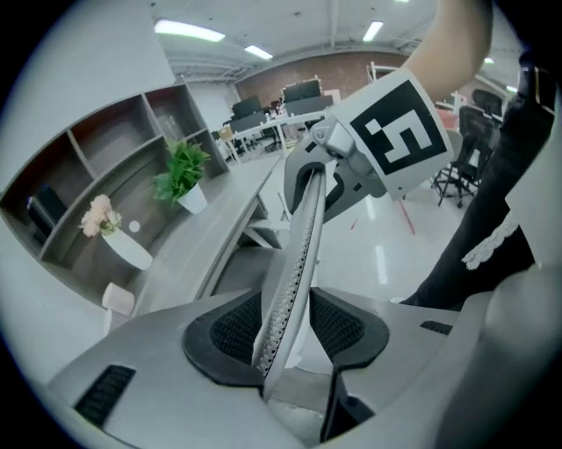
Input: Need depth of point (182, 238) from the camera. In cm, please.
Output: 40.6 cm from the camera.
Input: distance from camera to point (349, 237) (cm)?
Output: That's 103.1 cm.
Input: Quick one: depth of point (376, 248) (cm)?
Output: Maybe 89.0 cm.
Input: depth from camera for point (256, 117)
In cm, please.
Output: About 206.5 cm from the camera.
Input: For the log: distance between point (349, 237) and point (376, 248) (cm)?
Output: Roughly 22.9 cm.
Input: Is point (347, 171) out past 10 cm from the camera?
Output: Yes.
